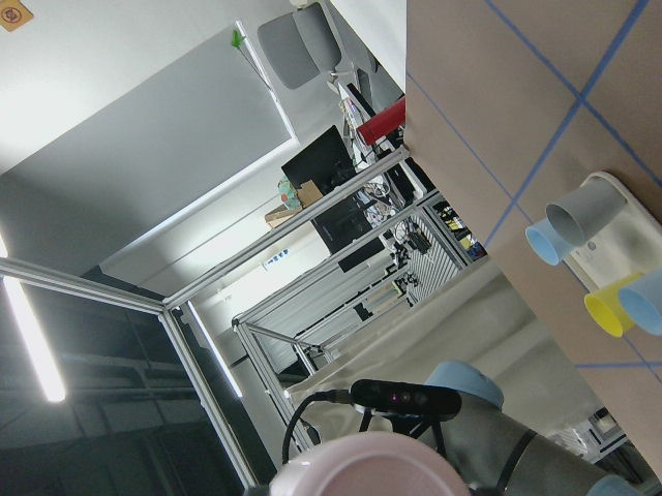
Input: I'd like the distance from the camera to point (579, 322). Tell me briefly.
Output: Point (579, 322) is at a depth of 1.088 m.
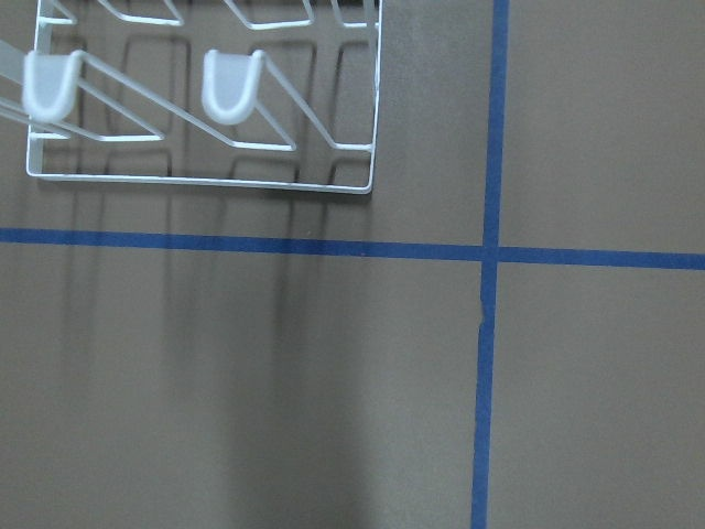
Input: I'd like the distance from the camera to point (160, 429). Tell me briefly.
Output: Point (160, 429) is at a depth of 0.338 m.
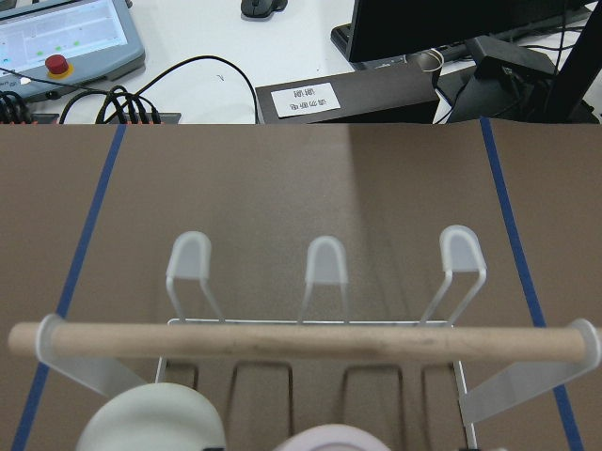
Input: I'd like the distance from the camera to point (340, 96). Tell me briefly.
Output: Point (340, 96) is at a depth of 0.560 m.
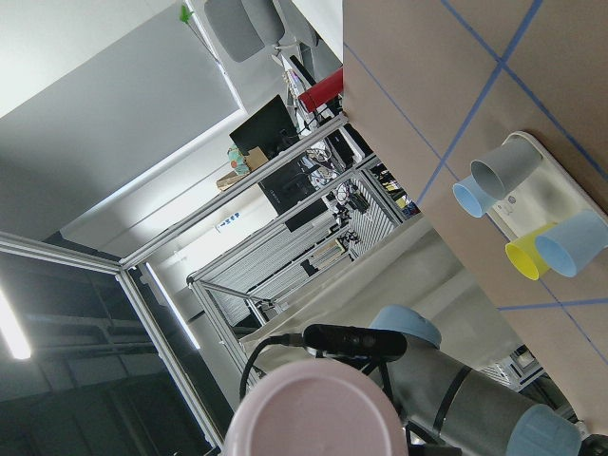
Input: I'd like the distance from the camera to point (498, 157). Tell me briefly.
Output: Point (498, 157) is at a depth of 0.671 m.
